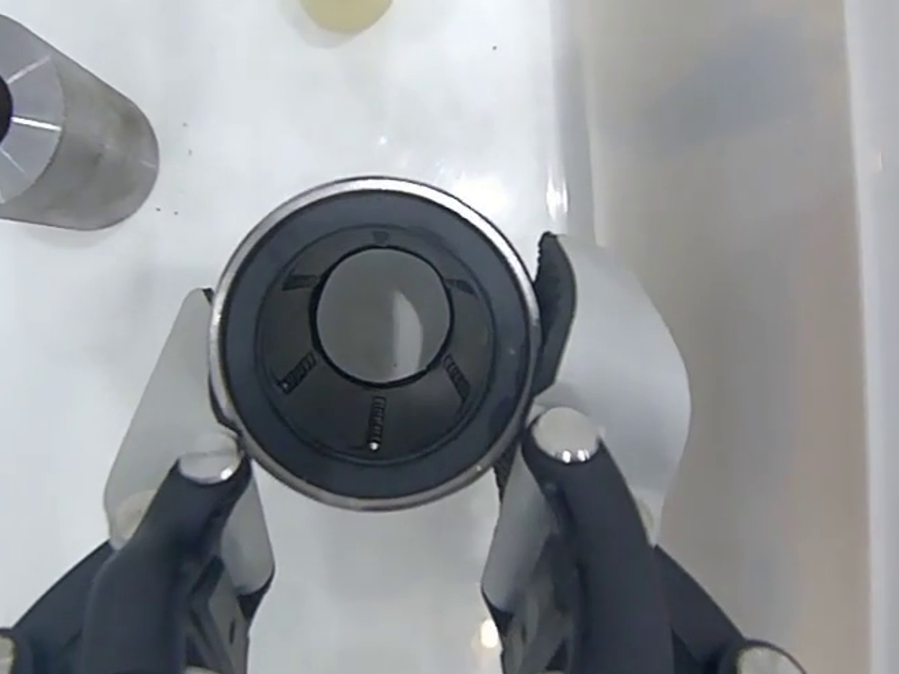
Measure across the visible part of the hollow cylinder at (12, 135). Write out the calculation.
Real size ≈ 3.6 cm
Edges: (0, 219), (29, 29)
Apparent size = √((29 - 0)² + (219 - 29)²) = 192 px
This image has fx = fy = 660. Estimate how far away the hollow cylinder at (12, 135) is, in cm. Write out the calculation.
Depth = focal length · real size / apparent size = 660 · 3.6 / 192 = 12.4 cm
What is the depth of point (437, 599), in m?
0.175
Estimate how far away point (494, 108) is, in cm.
16.9
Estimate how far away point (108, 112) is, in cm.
14.2
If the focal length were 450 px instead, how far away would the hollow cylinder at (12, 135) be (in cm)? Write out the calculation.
Depth = focal length · real size / apparent size = 450 · 3.6 / 192 = 8.4 cm
